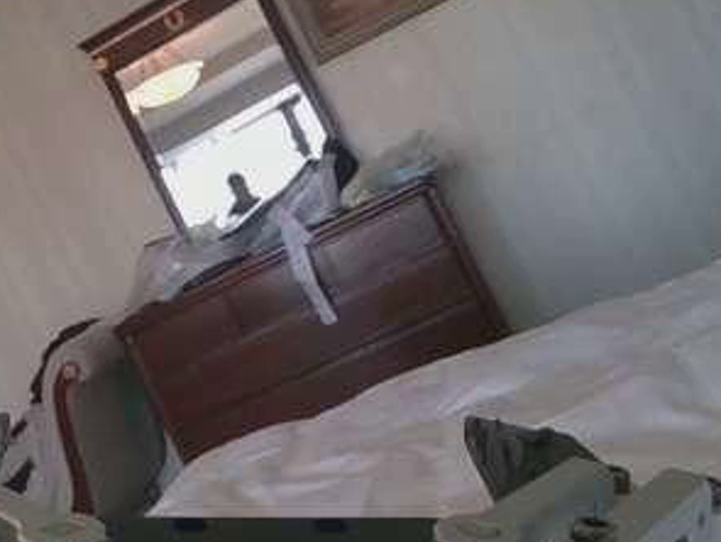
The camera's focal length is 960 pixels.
What's the length of the vector from the spot at pixel (x=72, y=364) to the spot at pixel (x=697, y=179)? (in m)
=> 2.13
What depth does the camera see the spot at pixel (x=448, y=477) at? (in m)
=> 1.09
From where the camera is, is the spot at pixel (x=101, y=250) the more distant one compared to the spot at pixel (x=72, y=364)? Answer yes or no.
=> yes
From the camera, how far is the spot at pixel (x=201, y=318)? (in m)
=> 3.11
What is the distance between the spot at pixel (x=448, y=477) and the spot at pixel (x=101, y=250), measured point to point? (in m)
=> 2.76
Say whether the spot at pixel (x=697, y=179) is located less than 1.9 metres from the camera that shot this. Answer yes or no.
=> no
